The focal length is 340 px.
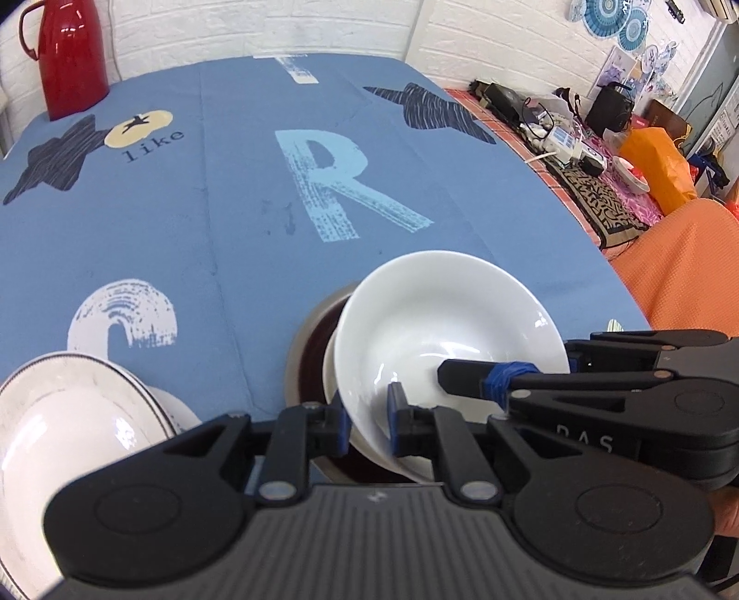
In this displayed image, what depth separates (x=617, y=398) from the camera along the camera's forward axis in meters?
0.089

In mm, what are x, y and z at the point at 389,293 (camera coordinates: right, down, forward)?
(4, -6, 163)

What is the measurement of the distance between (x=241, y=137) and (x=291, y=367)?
32.2cm

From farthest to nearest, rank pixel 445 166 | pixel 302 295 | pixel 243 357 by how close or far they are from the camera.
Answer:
pixel 445 166 > pixel 302 295 > pixel 243 357

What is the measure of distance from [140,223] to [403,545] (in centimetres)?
33.7

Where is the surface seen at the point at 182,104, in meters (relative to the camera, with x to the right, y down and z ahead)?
(-0.303, -0.310, 0.394)

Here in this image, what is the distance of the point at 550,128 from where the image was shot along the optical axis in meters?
0.782

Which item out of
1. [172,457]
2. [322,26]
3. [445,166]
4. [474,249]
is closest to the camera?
[172,457]

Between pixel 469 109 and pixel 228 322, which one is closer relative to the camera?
pixel 228 322

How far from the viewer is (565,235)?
0.398m

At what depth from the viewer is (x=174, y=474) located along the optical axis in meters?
0.057

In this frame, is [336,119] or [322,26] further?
[322,26]

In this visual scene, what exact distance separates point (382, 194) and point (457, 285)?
206 millimetres

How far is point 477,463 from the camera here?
0.226 ft

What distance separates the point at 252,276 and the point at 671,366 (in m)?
0.277

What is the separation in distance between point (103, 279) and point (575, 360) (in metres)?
0.350

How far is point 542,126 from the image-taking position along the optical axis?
78.0 centimetres

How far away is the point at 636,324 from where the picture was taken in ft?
1.140

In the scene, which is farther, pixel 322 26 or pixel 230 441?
pixel 322 26

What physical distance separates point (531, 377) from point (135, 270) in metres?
0.293

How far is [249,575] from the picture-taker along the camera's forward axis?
37 mm

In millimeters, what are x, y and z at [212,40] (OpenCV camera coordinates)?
(-344, -543, 480)

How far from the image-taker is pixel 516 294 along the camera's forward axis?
0.564 ft
